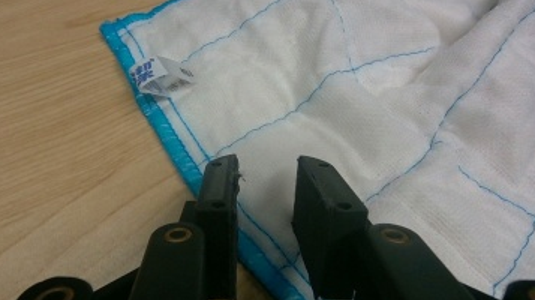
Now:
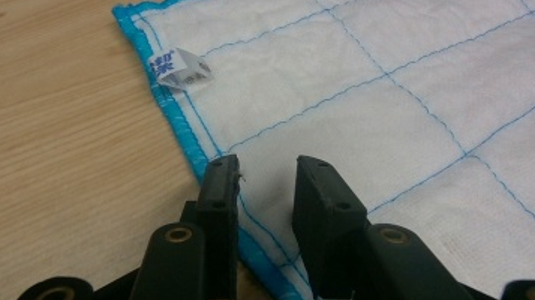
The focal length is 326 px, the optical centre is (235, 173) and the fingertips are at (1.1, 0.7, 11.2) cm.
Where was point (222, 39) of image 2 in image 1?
[201, 40]
